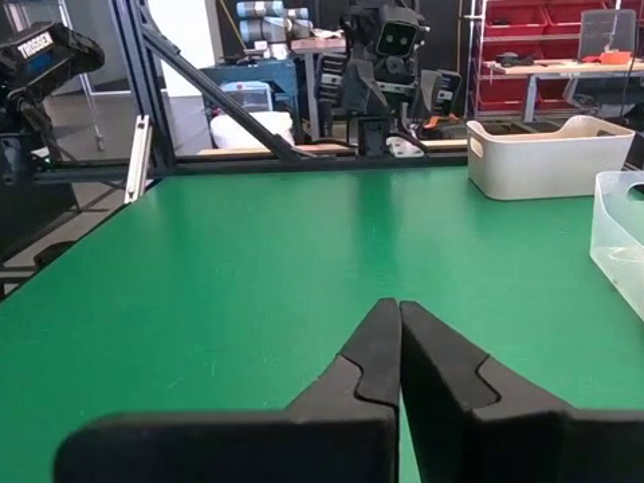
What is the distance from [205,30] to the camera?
3.713 m

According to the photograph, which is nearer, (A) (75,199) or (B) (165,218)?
(B) (165,218)

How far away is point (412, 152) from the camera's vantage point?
736 millimetres

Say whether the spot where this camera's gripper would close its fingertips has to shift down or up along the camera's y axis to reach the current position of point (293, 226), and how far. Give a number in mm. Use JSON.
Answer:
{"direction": "up", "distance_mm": 38}

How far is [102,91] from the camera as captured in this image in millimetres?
3883

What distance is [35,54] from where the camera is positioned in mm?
708

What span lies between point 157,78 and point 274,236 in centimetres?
37.1

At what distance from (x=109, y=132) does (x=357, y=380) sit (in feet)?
13.372

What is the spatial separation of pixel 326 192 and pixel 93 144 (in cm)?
349.4

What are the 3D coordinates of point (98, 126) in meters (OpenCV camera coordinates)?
(-1.787, -0.923, 3.640)

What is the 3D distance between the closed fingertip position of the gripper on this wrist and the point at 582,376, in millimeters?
249

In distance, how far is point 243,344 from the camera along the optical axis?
347 millimetres

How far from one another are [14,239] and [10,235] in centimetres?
4.2

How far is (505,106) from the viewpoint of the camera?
3805 mm

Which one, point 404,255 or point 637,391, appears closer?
point 637,391

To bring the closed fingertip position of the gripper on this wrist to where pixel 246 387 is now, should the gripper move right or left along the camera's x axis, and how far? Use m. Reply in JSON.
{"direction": "left", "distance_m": 0.071}

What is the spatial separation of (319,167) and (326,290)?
0.374 m

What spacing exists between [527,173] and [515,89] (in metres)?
3.733

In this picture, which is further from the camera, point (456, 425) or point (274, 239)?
point (274, 239)

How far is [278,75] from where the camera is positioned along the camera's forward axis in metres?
2.681

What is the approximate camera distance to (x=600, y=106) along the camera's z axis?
3.447 m

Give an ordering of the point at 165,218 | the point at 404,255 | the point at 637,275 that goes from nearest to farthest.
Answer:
the point at 637,275
the point at 404,255
the point at 165,218

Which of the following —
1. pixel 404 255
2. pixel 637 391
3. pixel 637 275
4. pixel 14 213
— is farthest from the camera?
pixel 14 213

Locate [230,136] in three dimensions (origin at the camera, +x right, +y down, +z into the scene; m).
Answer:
(-0.491, -0.569, 2.406)

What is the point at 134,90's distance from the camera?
0.706m

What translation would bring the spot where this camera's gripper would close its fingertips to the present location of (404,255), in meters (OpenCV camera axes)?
(0.069, -0.005, 0.349)

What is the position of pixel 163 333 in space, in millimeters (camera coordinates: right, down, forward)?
(-130, 76, 368)
